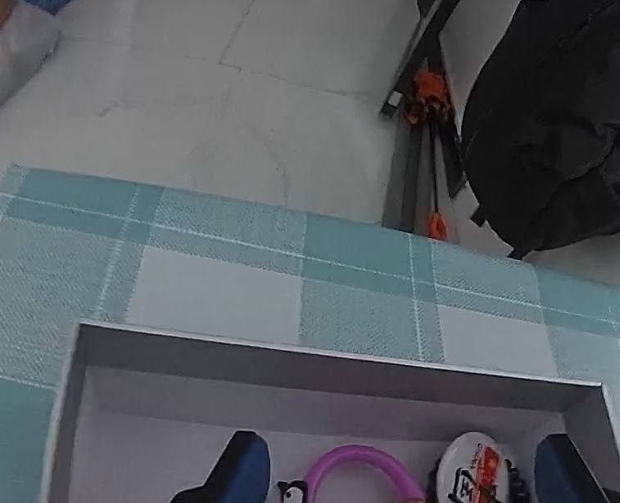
From where the picture was taken, pixel x=308, y=75 is about 1133 mm away.
Ranking pixel x=104, y=136 and pixel x=569, y=465 by depth, the farther comes out as pixel x=104, y=136.
Along the camera's viewing axis, pixel x=391, y=203 is 929 mm out.
The 3D distance between pixel x=416, y=393 and pixel x=569, y=465 comes to 76 mm.
The z-distance from the camera to pixel x=416, y=393 is 158 mm.
Along the camera's viewing axis, pixel x=133, y=432 is 162 mm out.
Relative to the camera, pixel x=517, y=381 sits at a depth of 153 mm.
